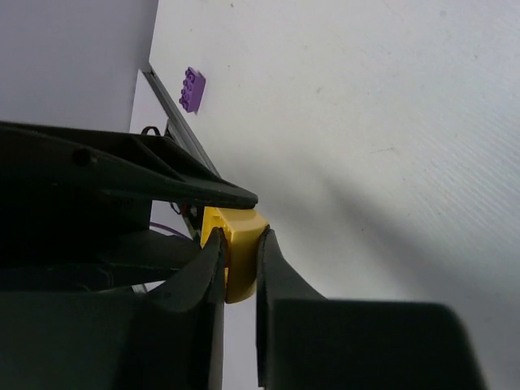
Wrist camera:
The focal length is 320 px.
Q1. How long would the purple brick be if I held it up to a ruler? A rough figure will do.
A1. Estimated 6 centimeters.

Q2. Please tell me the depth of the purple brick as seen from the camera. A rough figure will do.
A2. Approximately 49 centimeters.

